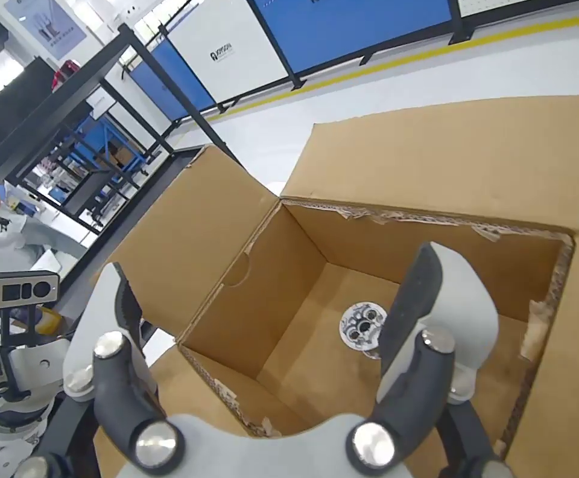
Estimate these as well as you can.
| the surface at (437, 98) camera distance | 1667 millimetres |
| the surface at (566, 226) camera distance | 193 millimetres |
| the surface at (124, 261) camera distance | 322 millimetres |
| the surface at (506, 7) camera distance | 1657 millimetres |
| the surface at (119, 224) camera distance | 862 millimetres |
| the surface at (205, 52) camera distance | 3159 millimetres |
